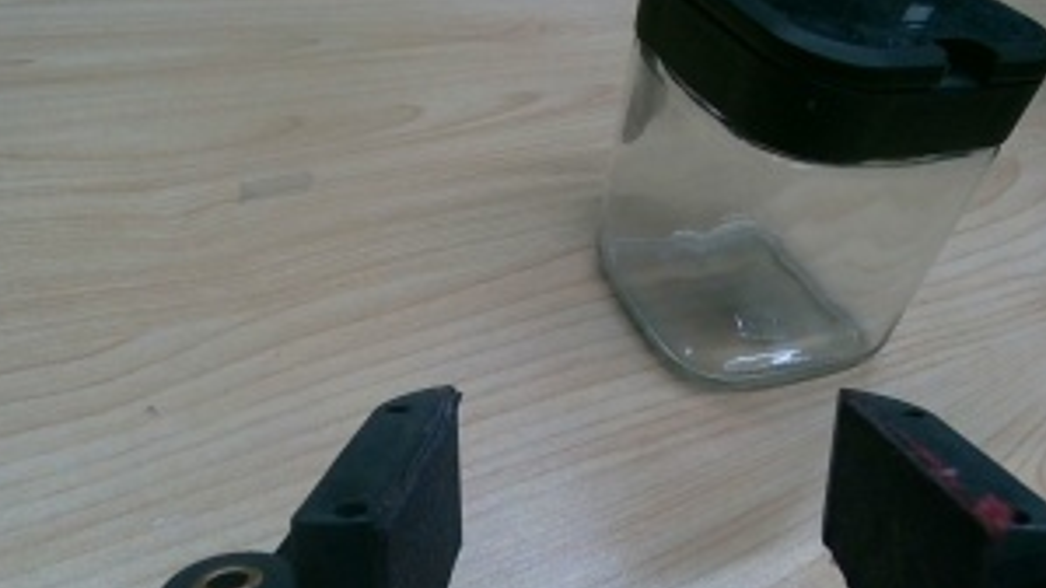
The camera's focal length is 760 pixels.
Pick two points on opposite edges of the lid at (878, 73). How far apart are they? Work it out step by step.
Actual size ~ 7.7 cm
Endpoints: (673, 73), (1044, 73)
Size in pixels = 1044 - 673 = 371 px
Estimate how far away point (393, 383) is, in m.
0.18
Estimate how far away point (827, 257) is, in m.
0.18
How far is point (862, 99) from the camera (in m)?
0.14
